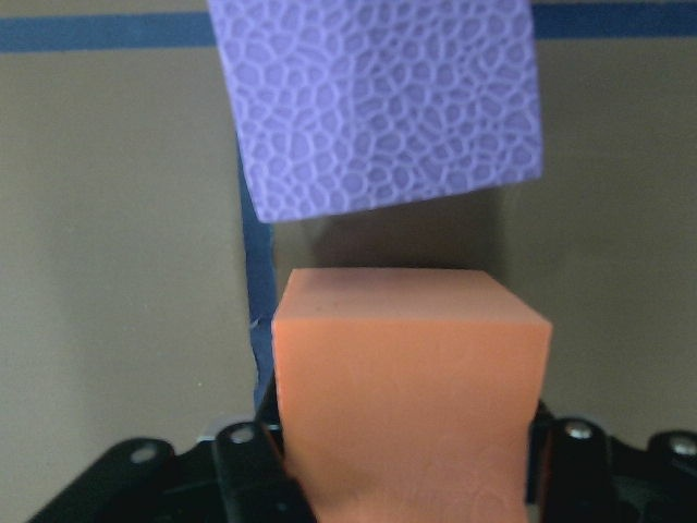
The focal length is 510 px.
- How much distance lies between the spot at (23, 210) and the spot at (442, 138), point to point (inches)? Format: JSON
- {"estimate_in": 5.7}
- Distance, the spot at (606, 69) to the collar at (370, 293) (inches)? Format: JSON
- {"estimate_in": null}
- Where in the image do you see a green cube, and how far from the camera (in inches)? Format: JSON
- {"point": null, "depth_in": null}
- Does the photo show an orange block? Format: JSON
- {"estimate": true}
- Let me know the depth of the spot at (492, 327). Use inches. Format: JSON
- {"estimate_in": 4.4}
